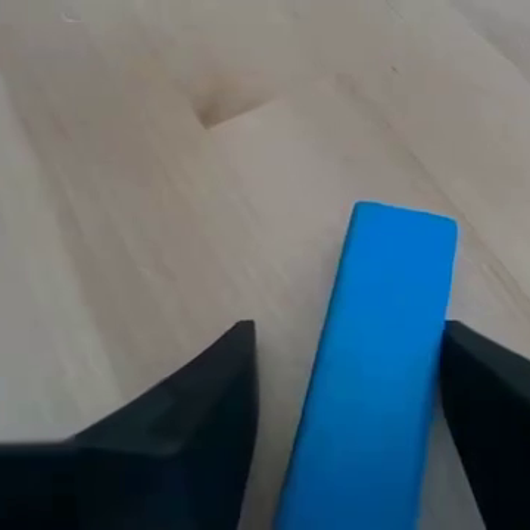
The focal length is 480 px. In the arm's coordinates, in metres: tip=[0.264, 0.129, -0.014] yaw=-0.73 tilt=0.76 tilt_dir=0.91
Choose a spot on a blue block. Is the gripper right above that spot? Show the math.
Blue block: at (383, 346)
Spot straight below the gripper: (356, 345)
Gap right in the image ≈ 0.005 m
Gap up in the image ≈ -0.004 m
Image right, in the arm's axes = (cos(yaw), sin(yaw)) = (cos(-0.73), sin(-0.73)) = (0.745, -0.667)
Image up, in the arm's axes = (-sin(yaw), cos(yaw)) = (0.667, 0.745)
Move = gap right × image right + gap up × image up = 0.005 × (0.745, -0.667) + (-0.004) × (0.667, 0.745) = (0.001, -0.006) m
Target = tip + move = (0.264, 0.129) + (0.001, -0.006) = (0.265, 0.123) m
Distance to move = √(0.001² + (-0.006)²) = 0.006 m
Lined up (within 0.02 m)? 0.006 < 0.02, so yes
